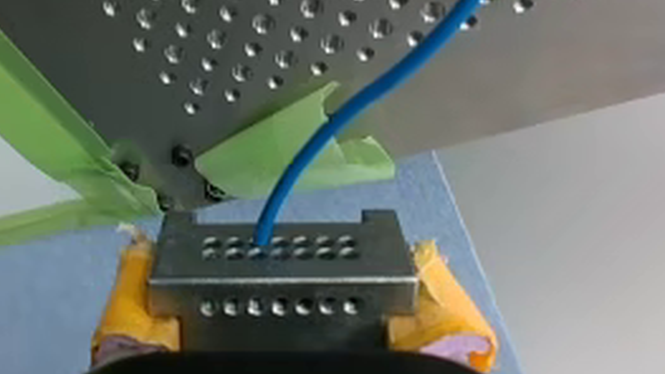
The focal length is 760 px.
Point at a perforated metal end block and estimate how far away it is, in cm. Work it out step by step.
Position in the image: (304, 291)
Endpoints: (150, 282), (415, 279)
Size in the image = √((415 − 150)² + (282 − 279)²) = 265 px
Real size ≈ 4.0 cm
Depth = focal length × real size / size in the image = 760 × 4.0 / 265 = 11.5 cm
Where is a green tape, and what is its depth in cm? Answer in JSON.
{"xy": [241, 165], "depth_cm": 35.7}
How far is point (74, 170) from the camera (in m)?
0.375
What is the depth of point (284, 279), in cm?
11.4
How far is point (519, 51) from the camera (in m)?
0.299
